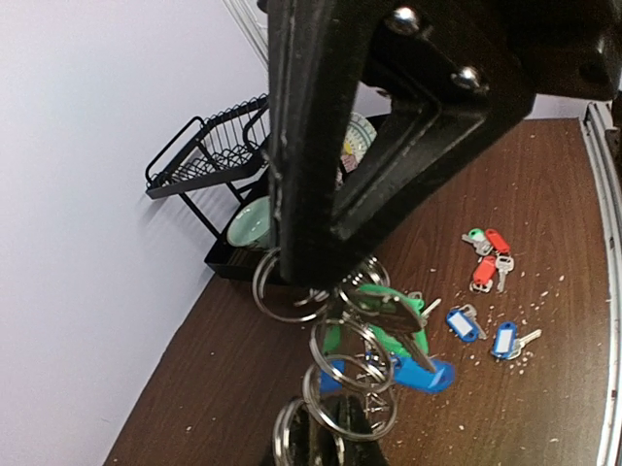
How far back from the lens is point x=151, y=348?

About 56.3 cm

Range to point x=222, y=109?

About 68.0 cm

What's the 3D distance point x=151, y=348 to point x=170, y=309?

About 8.9 cm

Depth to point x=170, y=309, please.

About 60.2 cm

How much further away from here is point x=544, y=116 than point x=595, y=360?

About 28.0 cm

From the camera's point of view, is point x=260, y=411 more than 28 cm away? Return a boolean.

True

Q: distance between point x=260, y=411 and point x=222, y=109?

About 61.8 cm

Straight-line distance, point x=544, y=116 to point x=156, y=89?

About 78.9 cm

